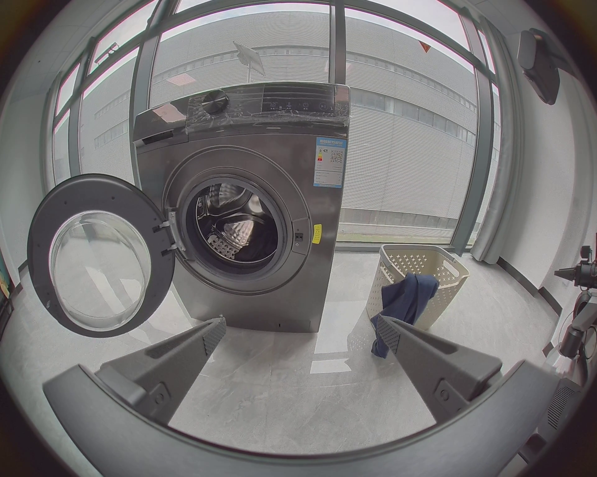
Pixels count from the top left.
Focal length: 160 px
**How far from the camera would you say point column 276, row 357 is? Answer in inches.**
20.9in

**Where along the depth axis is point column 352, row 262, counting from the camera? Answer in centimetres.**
113.5cm

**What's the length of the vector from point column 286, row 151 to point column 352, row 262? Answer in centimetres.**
98.4cm

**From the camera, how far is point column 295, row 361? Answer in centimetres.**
52.1cm

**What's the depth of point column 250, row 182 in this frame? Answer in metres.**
0.361m

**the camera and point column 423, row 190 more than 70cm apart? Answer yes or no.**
yes

